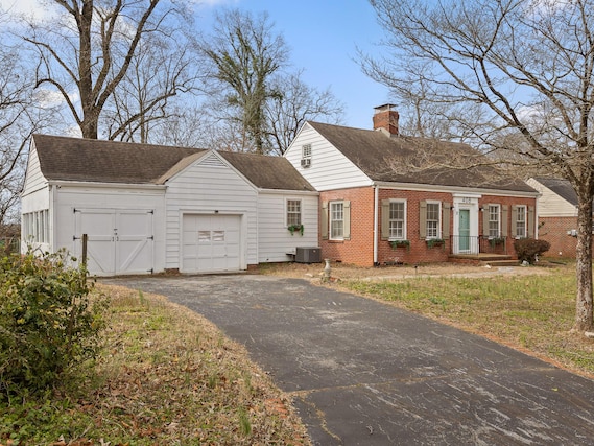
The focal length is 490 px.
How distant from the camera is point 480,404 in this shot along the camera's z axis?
4.94 m

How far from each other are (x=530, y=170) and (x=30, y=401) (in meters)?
7.75

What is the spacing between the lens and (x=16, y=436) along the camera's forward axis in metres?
3.24

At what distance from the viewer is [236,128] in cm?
3254

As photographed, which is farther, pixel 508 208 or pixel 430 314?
pixel 508 208

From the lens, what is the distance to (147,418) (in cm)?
397

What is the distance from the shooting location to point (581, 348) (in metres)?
7.30

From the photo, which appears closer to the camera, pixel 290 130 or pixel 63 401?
pixel 63 401

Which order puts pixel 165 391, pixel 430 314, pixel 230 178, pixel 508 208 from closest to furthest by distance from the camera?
pixel 165 391, pixel 430 314, pixel 230 178, pixel 508 208

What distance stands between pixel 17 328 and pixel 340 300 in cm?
764

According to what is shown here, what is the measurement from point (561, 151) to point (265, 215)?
12.2 metres

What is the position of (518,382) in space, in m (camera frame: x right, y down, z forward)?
(2.56, 1.85, 5.65)

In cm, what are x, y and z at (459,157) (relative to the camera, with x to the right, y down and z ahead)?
(286, -116, 857)

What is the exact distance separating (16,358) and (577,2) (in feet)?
27.7

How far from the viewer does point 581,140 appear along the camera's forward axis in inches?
290

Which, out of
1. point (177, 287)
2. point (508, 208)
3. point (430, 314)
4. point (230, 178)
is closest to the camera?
point (430, 314)

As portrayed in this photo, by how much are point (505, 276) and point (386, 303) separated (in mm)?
7005

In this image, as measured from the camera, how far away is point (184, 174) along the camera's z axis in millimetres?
15660

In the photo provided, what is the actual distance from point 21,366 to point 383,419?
10.2 ft

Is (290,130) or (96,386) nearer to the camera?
(96,386)

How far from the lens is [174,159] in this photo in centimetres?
1782

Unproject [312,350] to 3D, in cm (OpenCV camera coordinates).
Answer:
(22, 176, 674)

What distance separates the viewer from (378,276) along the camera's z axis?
14584 millimetres
